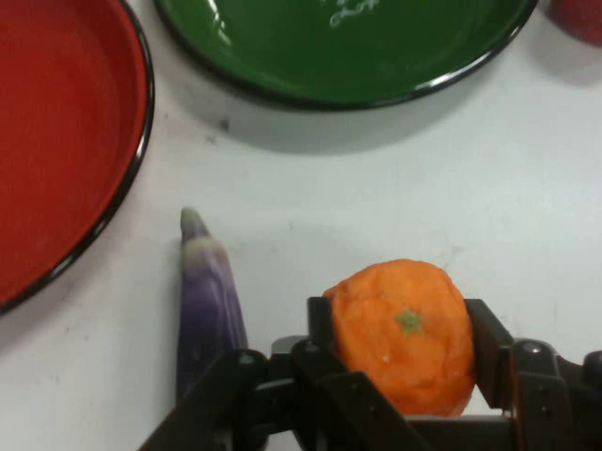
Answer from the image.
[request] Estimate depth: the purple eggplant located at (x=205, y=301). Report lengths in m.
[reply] 0.231
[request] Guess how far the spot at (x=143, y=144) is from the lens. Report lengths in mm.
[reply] 264
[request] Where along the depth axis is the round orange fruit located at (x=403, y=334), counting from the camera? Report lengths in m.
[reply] 0.155
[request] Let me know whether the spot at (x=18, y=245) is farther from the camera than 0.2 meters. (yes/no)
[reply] yes
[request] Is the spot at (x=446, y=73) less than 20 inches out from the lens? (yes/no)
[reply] yes
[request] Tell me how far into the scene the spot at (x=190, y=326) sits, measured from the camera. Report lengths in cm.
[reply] 22.7
